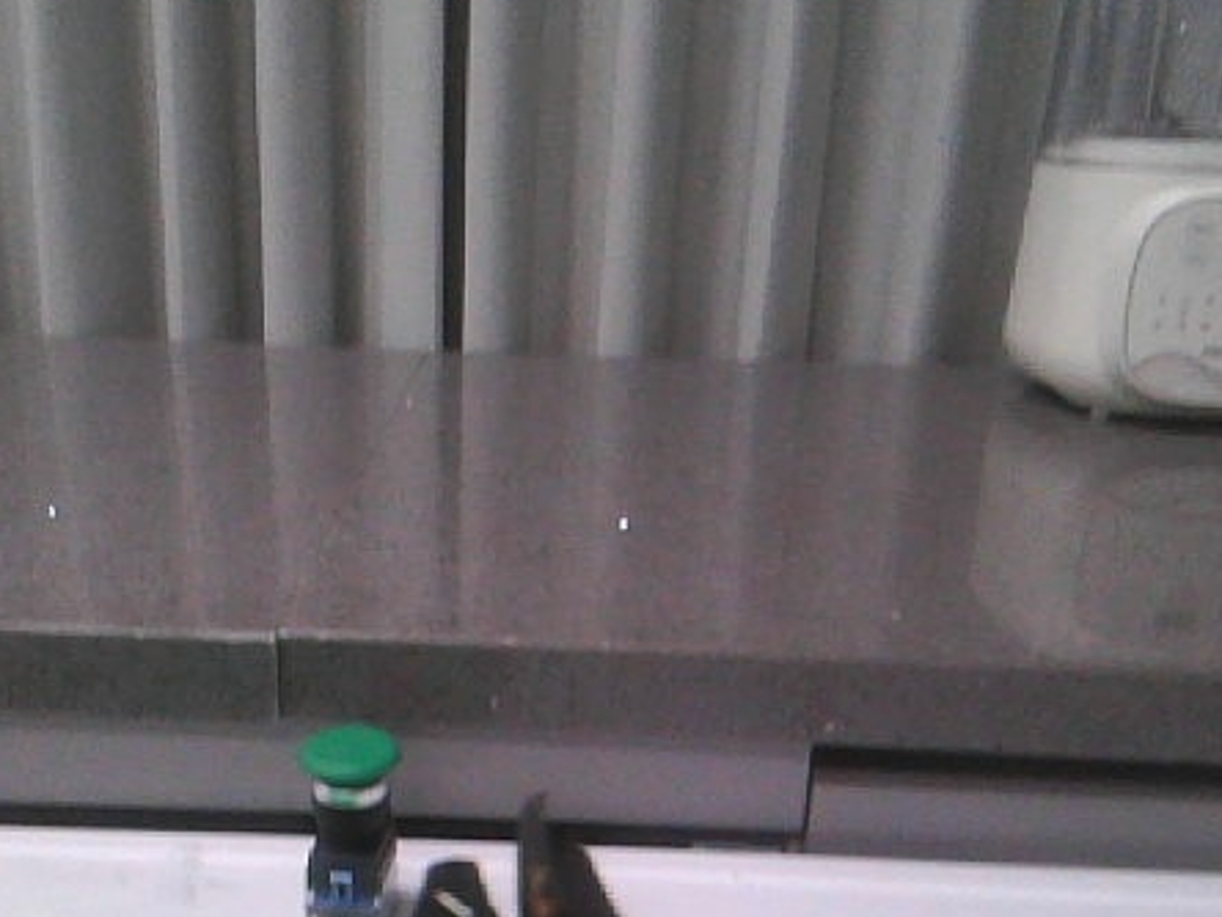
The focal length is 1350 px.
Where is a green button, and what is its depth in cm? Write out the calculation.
Location: (345, 755)
Edge pixels: (301, 755), (400, 755)
Size in pixels = 400 - 301 = 99 px
Actual size ≈ 3.7 cm
Depth = focal length · actual size / size in pixels = 1350 · 3.7 / 99 = 50.5 cm
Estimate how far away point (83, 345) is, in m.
1.104
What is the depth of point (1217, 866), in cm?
58.3
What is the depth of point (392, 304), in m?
1.149
